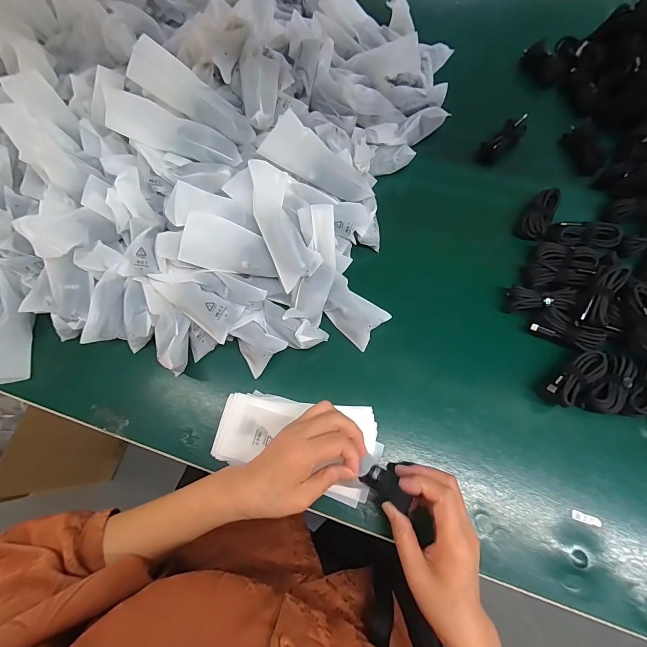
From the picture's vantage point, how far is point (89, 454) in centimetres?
96.9

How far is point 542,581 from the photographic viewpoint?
33.2 cm

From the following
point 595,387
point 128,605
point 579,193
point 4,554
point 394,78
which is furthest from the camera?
point 394,78

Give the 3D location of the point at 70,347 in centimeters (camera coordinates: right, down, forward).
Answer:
(-34.0, 3.2, 44.9)

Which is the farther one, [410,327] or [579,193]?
[579,193]

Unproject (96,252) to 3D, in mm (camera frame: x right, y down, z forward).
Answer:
(-276, -86, 406)

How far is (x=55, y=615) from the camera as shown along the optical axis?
222 millimetres

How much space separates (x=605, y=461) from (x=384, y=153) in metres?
0.477

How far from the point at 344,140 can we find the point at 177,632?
53.1cm

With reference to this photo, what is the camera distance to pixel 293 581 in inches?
12.61

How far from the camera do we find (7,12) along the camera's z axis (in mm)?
509

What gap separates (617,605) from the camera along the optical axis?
0.323 meters

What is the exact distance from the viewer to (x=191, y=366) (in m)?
0.431

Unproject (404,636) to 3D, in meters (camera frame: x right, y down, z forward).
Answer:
(0.089, 0.343, 0.366)

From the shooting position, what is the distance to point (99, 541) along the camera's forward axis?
300 millimetres

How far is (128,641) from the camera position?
0.682ft

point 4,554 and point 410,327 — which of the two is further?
point 410,327

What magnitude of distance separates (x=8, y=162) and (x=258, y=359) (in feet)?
1.390

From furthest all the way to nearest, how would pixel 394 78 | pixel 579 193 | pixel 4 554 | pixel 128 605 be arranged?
1. pixel 394 78
2. pixel 579 193
3. pixel 4 554
4. pixel 128 605

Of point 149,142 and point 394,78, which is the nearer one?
point 149,142

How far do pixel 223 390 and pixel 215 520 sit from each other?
0.150 m

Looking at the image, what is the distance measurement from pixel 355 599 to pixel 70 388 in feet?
1.395

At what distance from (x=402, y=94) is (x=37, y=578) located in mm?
718
